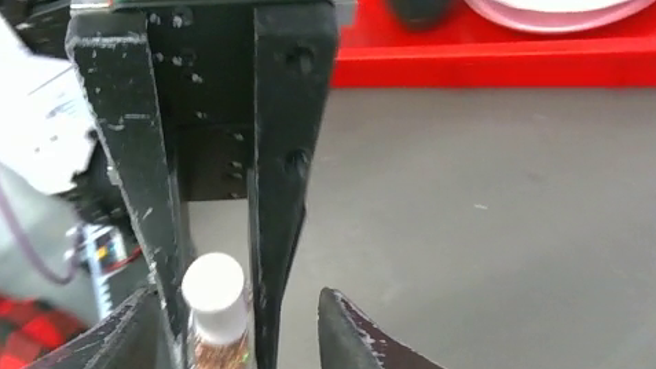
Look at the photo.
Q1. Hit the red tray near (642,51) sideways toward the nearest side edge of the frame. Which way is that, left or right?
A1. right

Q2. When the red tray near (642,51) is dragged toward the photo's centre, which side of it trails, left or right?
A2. right

